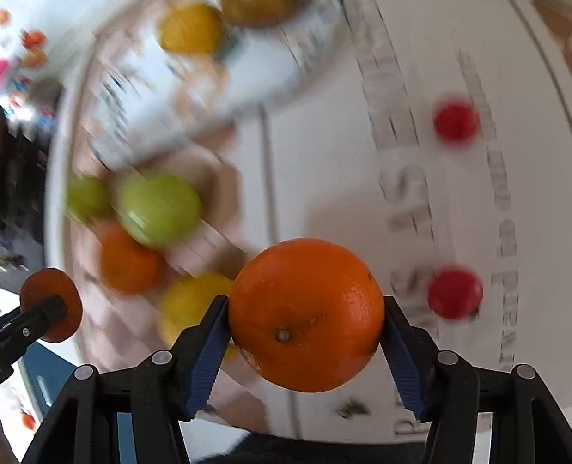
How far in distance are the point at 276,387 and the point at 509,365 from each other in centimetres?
16.6

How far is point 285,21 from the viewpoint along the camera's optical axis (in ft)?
0.60

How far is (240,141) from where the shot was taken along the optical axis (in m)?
0.20

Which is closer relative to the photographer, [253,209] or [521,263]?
[521,263]

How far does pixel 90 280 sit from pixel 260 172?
0.26 metres

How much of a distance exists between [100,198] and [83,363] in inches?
10.35

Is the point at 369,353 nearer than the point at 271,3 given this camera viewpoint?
Yes

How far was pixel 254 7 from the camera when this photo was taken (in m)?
0.15

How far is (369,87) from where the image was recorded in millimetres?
168

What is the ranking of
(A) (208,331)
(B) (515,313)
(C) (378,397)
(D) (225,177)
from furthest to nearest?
(D) (225,177) → (C) (378,397) → (B) (515,313) → (A) (208,331)

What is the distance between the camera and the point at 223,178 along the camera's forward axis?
0.21m

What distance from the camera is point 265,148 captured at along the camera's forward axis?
195 millimetres

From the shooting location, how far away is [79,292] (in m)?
0.30

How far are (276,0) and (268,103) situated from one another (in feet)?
0.25

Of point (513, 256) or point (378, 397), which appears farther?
point (378, 397)

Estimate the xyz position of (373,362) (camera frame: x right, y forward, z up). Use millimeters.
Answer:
(55, 164, -84)

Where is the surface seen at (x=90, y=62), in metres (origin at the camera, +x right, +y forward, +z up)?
(-0.331, 0.328, 0.277)

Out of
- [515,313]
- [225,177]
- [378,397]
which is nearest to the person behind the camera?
[515,313]

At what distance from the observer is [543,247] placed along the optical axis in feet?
0.40

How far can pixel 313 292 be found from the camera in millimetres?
91

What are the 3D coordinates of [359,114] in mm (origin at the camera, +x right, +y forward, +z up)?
(47, 171, 76)

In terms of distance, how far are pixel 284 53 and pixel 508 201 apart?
186mm
